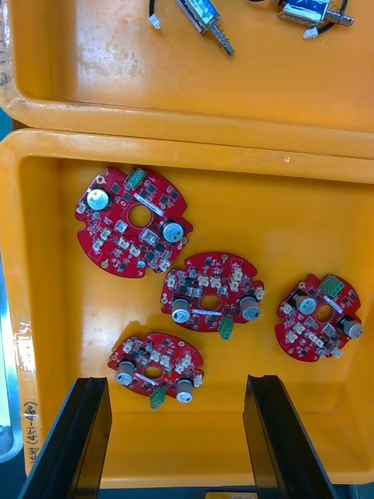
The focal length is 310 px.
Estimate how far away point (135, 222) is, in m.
0.259
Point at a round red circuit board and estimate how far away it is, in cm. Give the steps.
Location: (230, 279)
Endpoints: (165, 279), (257, 304)
Apparent span = √((257 − 165)² + (304 − 279)²) = 95 px
Real span ≈ 8.6 cm
Depth = focal length × real span / apparent span = 310 × 8.6 / 95 = 28.1 cm
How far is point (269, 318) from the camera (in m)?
0.303
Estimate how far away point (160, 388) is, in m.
0.311
